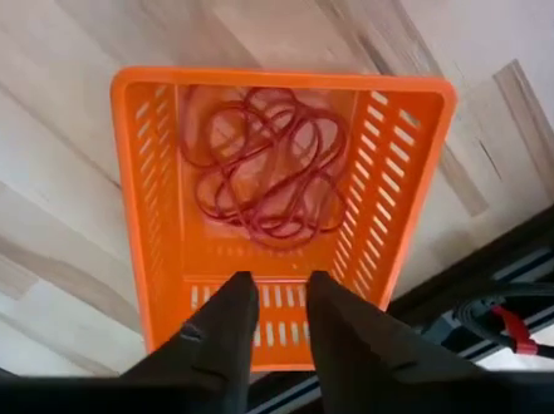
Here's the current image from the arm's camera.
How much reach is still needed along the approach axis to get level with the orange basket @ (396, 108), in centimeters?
7.0cm
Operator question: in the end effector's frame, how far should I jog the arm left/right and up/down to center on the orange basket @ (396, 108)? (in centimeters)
4.8cm to the right, 4.1cm up
